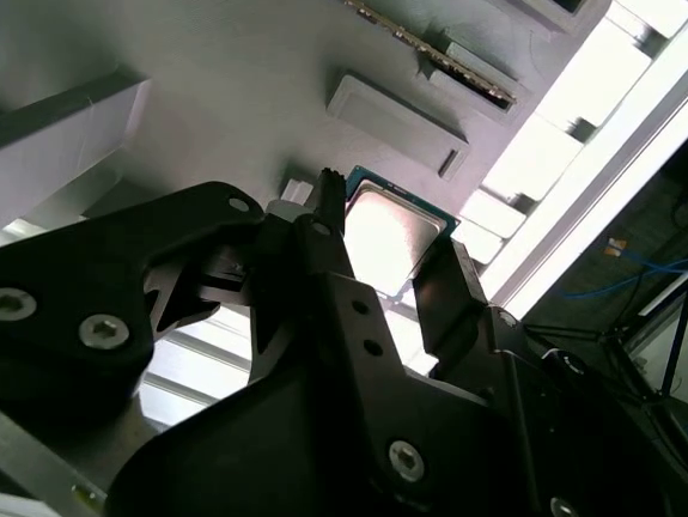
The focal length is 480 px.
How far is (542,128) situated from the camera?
202 millimetres

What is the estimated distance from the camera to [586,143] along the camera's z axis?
0.675 feet

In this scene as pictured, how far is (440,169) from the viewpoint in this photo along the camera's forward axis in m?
0.198

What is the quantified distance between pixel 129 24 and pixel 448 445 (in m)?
0.188

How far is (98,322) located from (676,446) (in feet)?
3.789

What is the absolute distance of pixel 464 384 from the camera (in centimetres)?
10.1

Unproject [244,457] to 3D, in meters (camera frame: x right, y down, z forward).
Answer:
(-0.013, 0.027, 0.063)

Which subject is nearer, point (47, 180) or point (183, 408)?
point (47, 180)

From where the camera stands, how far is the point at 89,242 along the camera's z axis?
0.086 meters

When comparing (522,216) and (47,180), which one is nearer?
(47,180)

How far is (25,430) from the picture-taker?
64 mm

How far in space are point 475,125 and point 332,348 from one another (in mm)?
146

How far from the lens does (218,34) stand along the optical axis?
0.182 meters

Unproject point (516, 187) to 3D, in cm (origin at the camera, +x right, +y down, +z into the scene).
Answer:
(8.0, -3.3, 21.7)

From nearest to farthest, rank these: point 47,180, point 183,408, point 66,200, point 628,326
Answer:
point 47,180
point 66,200
point 183,408
point 628,326

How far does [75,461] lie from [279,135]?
0.160 metres

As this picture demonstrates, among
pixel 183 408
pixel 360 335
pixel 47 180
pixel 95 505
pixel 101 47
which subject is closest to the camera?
pixel 95 505

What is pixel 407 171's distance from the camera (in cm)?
20.7

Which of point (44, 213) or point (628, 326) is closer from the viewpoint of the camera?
point (44, 213)

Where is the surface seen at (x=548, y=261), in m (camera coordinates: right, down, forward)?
(0.103, 0.002, 0.236)

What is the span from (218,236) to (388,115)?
0.345 feet

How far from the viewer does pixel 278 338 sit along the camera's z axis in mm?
102

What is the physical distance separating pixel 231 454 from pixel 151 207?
0.060 metres
